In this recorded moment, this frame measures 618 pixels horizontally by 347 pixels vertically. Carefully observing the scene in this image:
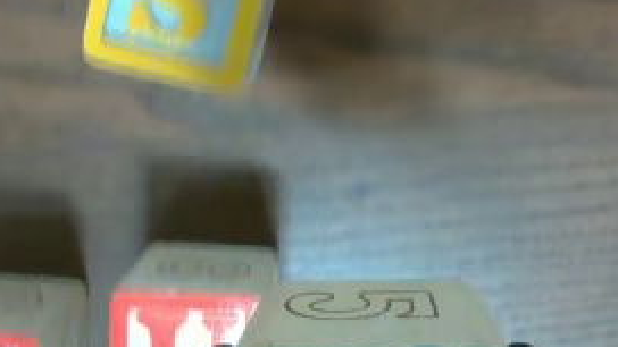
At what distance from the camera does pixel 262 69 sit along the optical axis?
165 mm

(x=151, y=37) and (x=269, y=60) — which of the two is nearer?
(x=151, y=37)

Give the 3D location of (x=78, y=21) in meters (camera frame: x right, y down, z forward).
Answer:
(-0.050, -0.034, 0.164)

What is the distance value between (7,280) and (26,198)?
0.019m

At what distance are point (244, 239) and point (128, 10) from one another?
0.204 feet

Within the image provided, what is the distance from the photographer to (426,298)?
0.097 m

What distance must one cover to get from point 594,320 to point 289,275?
0.074m

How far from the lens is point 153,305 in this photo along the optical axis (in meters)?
0.145

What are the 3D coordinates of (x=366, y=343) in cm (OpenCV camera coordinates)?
(0.6, 1.9, 8.2)

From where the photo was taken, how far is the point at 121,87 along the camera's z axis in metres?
0.167

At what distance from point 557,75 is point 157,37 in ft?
0.290

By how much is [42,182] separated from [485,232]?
10.2 centimetres

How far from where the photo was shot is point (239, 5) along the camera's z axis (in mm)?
133

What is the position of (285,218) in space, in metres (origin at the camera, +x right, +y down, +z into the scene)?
(-0.005, 0.010, 0.172)

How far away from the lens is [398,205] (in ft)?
0.559

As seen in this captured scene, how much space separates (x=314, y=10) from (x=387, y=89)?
2.4cm

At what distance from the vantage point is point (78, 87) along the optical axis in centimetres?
16.7

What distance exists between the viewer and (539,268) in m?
0.173

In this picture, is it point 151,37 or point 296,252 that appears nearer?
point 151,37

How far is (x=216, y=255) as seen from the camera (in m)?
0.168
